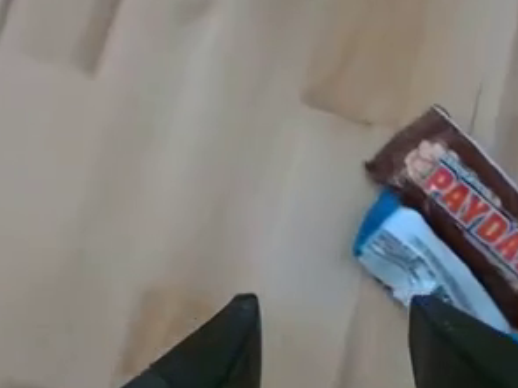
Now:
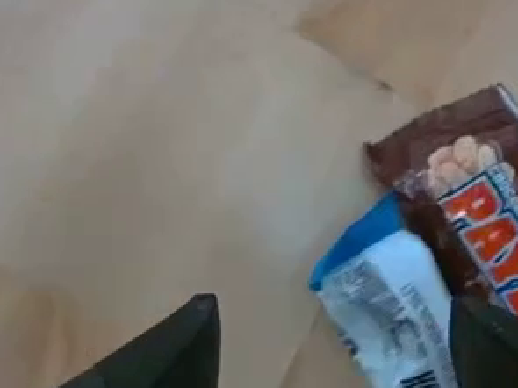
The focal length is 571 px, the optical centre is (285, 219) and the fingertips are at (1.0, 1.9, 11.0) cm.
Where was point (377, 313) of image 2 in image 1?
[398, 260]
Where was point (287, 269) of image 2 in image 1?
[335, 249]
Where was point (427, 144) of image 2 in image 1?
[402, 152]
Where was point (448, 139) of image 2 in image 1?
[414, 145]
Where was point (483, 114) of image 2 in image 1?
[430, 125]
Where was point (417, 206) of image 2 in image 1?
[405, 190]
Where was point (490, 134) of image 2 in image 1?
[437, 136]
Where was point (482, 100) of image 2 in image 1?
[427, 117]
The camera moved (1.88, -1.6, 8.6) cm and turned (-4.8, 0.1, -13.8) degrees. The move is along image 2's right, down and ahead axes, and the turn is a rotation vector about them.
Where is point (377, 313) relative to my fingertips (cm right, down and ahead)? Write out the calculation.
Same point in image 1: (398, 260)
Lens distortion: small
With the camera's turn undone = (398, 260) rotated by (4.8, -0.1, 13.8) degrees = (389, 238)
Disparity in y = 238 − 313 = -75 px
Pixels from centre = 238 − 219 = 19 px
Depth = (focal length × move down − pixels from centre × move ahead) / disparity = (571 × (-1.6) − 19 × 8.6) / (-75) = (-913.6 − 163.4) / (-75) = -1077 / (-75) = 14.4 cm
Right of the camera = (x − centre x) × depth / focal length = (377 − 285) × 14.4 / 571 = 2.3 cm
Down from the camera = (y − centre y) × depth / focal length = (313 − 219) × 14.4 / 571 = 2.4 cm
From the fingertips = (right, down, depth) − fingertips = (2.3, 2.4, 14.4) − (1.0, 1.9, 11.0) = (1.3, 0.5, 3.4) cm
If I closed now, would that point be between the fingertips? no
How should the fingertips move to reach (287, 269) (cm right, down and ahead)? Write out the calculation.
Same point in image 1: (335, 249)
Lens distortion: small
With the camera's turn undone = (335, 249) rotated by (4.8, -0.1, 13.8) degrees = (331, 213)
Disparity in y = 213 − 269 = -56 px
Pixels from centre = 213 − 219 = -6 px
Depth = (focal length × move down − pixels from centre × move ahead) / disparity = (571 × (-1.6) − (-6) × 8.6) / (-56) = (-913.6 − (-51.6)) / (-56) = -862 / (-56) = 15.4 cm
Right of the camera = (x − centre x) × depth / focal length = (287 − 285) × 15.4 / 571 = 0.1 cm
Down from the camera = (y − centre y) × depth / focal length = (269 − 219) × 15.4 / 571 = 1.3 cm
From the fingertips = (right, down, depth) − fingertips = (0.1, 1.3, 15.4) − (1.0, 1.9, 11.0) = (-0.9, -0.6, 4.4) cm
If I closed now, would that point be between the fingertips? no
